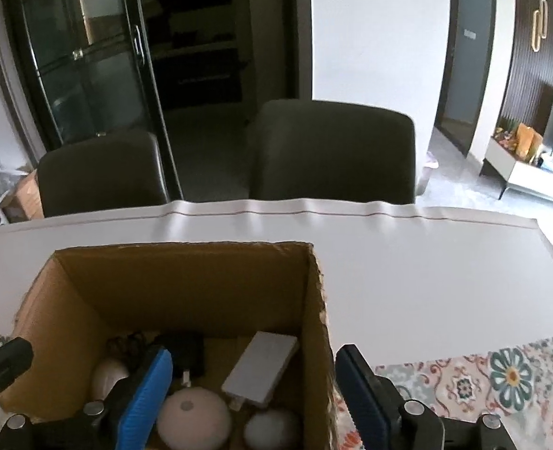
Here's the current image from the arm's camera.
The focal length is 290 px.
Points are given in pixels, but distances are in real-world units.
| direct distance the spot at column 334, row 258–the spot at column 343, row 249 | 25 millimetres |
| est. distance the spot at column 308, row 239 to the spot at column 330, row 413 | 327 millimetres |
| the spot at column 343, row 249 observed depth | 424 millimetres |
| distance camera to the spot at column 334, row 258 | 410 millimetres |
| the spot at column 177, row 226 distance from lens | 463 millimetres |
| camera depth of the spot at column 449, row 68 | 2687 millimetres |
